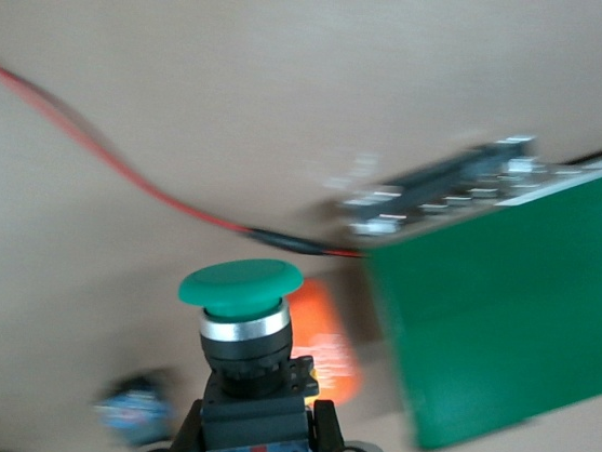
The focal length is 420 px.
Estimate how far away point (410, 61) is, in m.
0.264
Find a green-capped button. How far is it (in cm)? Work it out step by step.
Location: (238, 291)
Edges: (179, 290), (294, 290)
Span in the image = 294 - 179 = 115 px
Real span: about 3.5 cm
Distance from the camera = focal length * real span / span in the image = 420 * 3.5 / 115 = 12.8 cm
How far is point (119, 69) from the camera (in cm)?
24.9
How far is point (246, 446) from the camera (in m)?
0.129
